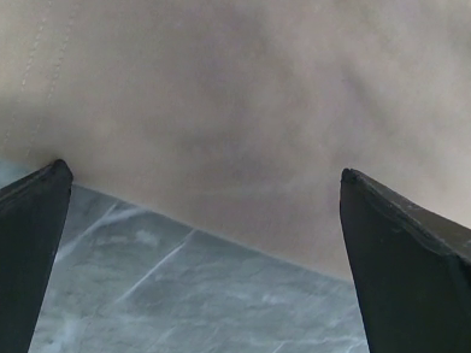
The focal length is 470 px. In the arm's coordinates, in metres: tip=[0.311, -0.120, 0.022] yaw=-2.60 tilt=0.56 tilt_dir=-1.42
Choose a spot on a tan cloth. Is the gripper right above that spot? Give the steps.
Tan cloth: at (192, 21)
Where the gripper would land: (195, 161)
Error right in the image ~ -0.001 m
Error up in the image ~ 0.047 m
Image right, in the arm's axes = (cos(yaw), sin(yaw)) = (cos(-2.60), sin(-2.60)) = (-0.857, -0.516)
Image up, in the arm's axes = (-sin(yaw), cos(yaw)) = (0.516, -0.857)
Move = error right * image right + error up * image up = -0.001 * (-0.857, -0.516) + 0.047 * (0.516, -0.857) = (0.025, -0.040) m
Goal = tip + move = (0.311, -0.120) + (0.025, -0.040) = (0.336, -0.160) m
Length of the move = sqrt(0.025**2 + (-0.040)**2) = 0.047 m
Lined up (within 0.02 m)? 0.047 >= 0.02, so no
